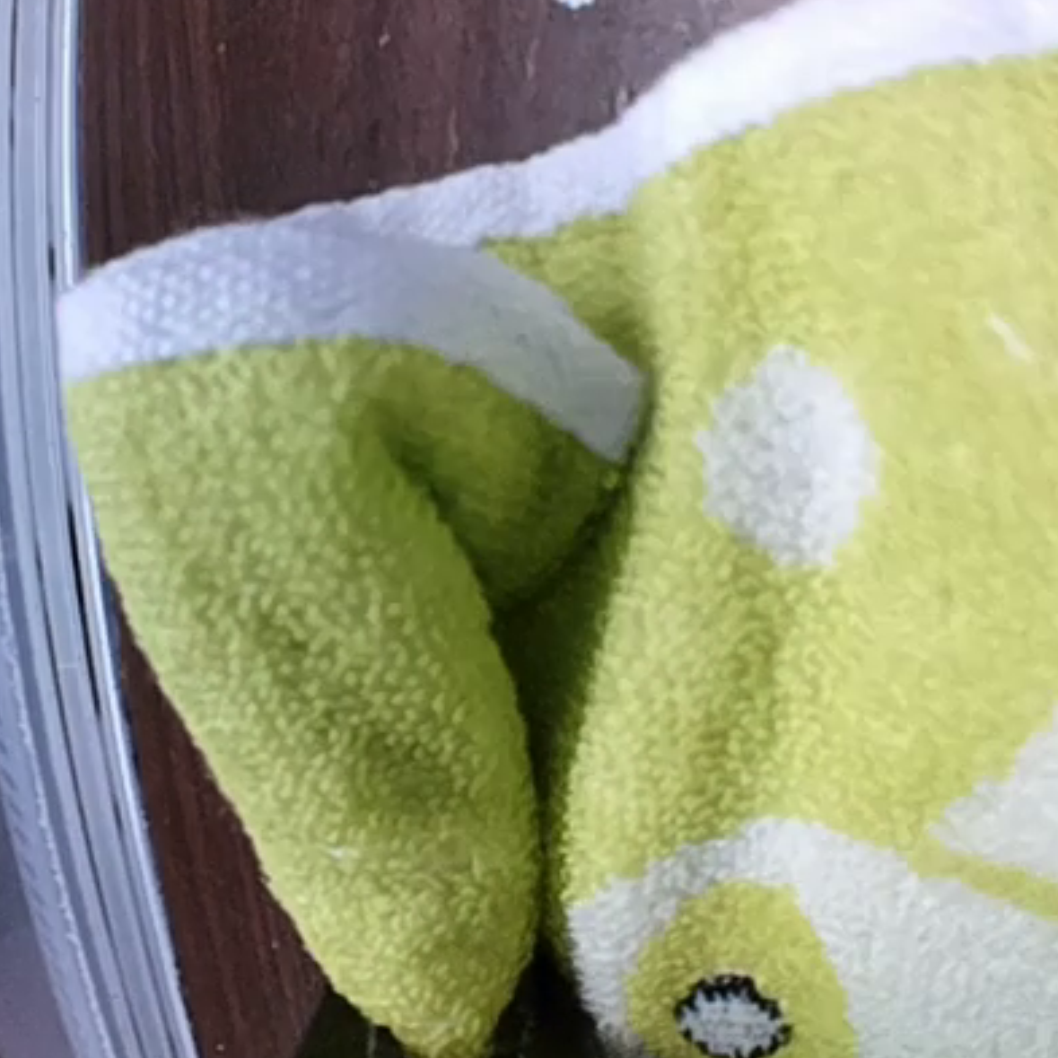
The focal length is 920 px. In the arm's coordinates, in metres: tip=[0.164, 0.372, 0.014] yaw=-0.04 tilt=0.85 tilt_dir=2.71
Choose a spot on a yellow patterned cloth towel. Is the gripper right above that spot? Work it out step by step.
Yellow patterned cloth towel: at (695, 547)
Going straight down, the gripper lands at: (503, 926)
Offset right in the picture ≈ 0.030 m
Offset up in the picture ≈ 0.052 m
Picture right, in the arm's axes = (cos(yaw), sin(yaw)) = (cos(-0.04), sin(-0.04)) = (0.999, -0.040)
Picture up, in the arm's axes = (-sin(yaw), cos(yaw)) = (0.040, 0.999)
Move = offset right × picture right + offset up × picture up = 0.030 × (0.999, -0.040) + 0.052 × (0.040, 0.999) = (0.032, 0.051) m
Target = tip + move = (0.164, 0.372) + (0.032, 0.051) = (0.196, 0.423) m
Length of the move = √(0.032² + 0.051²) = 0.060 m
Lined up (within 0.02 m)? 0.060 ≥ 0.02, so no
